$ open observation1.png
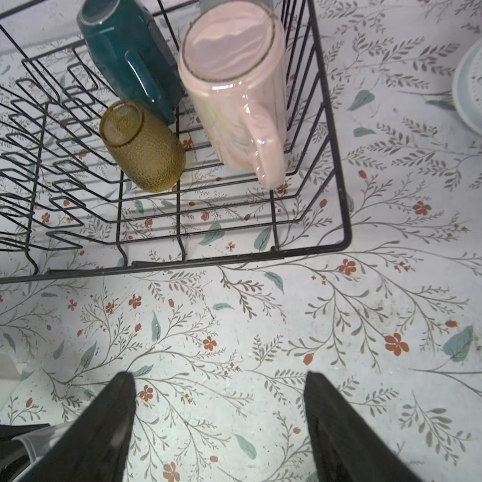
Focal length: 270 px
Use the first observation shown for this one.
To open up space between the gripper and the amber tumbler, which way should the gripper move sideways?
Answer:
right
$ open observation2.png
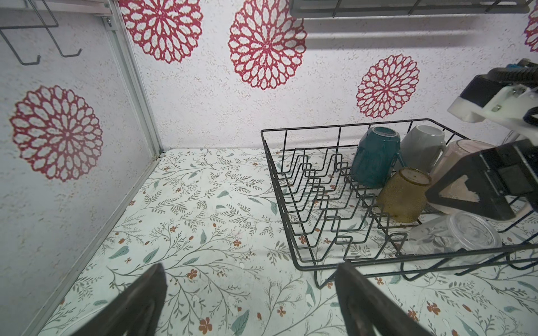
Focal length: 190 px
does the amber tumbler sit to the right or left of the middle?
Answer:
right
